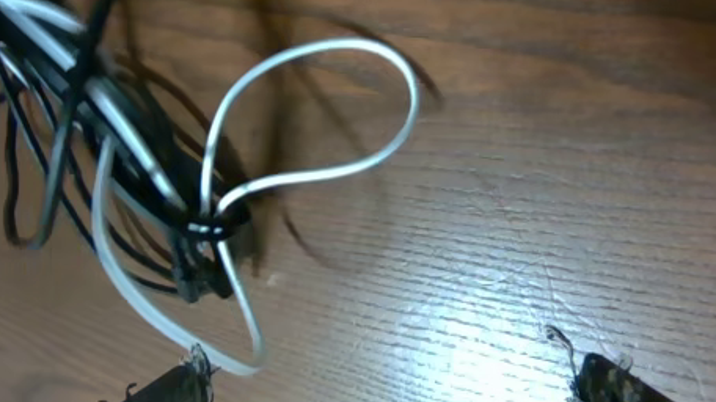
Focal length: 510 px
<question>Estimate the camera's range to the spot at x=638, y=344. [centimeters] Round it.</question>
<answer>The spot at x=638, y=344 lies at roughly 16 centimeters from the camera.</answer>
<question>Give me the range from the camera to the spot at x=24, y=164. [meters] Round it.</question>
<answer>From the viewpoint of this photo, the spot at x=24, y=164 is 0.31 meters away.</answer>
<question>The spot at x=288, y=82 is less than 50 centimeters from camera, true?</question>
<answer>Yes</answer>
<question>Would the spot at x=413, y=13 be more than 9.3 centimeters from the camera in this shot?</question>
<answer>Yes</answer>
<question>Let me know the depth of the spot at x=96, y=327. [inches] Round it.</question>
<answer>Along the camera's viewing axis, the spot at x=96, y=327 is 12 inches out.</answer>
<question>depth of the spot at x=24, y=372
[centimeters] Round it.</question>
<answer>Looking through the camera, the spot at x=24, y=372 is about 35 centimeters away.</answer>
